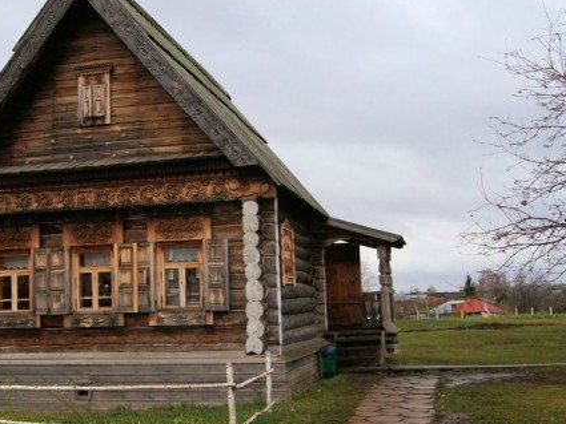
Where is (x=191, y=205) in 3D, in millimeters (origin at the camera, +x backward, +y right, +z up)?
(-14173, -1630, 119)

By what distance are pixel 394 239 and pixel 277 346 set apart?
7.36 m

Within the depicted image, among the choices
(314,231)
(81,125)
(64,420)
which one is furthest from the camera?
(314,231)

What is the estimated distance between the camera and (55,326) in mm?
14423

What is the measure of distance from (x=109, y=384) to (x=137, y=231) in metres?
2.73

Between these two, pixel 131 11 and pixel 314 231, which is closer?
pixel 131 11

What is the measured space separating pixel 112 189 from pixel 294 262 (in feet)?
14.1

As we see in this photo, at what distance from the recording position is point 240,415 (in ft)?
38.6

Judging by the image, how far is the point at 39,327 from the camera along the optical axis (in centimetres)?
1437

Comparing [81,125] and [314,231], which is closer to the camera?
[81,125]

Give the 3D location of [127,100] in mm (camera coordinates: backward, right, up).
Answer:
(-14507, -2853, 2054)

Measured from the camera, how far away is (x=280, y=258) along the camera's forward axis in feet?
47.2

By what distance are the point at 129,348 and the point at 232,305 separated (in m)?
2.03

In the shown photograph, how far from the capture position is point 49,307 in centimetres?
1426

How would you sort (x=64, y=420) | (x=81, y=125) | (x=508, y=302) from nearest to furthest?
(x=64, y=420) → (x=81, y=125) → (x=508, y=302)

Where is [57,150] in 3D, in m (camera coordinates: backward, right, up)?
(-14.51, -4.15, 1.13)

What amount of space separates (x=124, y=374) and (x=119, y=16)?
20.2 feet

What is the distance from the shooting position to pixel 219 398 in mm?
13002

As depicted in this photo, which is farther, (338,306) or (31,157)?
(338,306)

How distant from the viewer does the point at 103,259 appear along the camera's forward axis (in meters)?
14.5

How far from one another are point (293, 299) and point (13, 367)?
211 inches

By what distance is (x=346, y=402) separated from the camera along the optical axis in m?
13.8

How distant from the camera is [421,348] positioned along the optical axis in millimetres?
27125
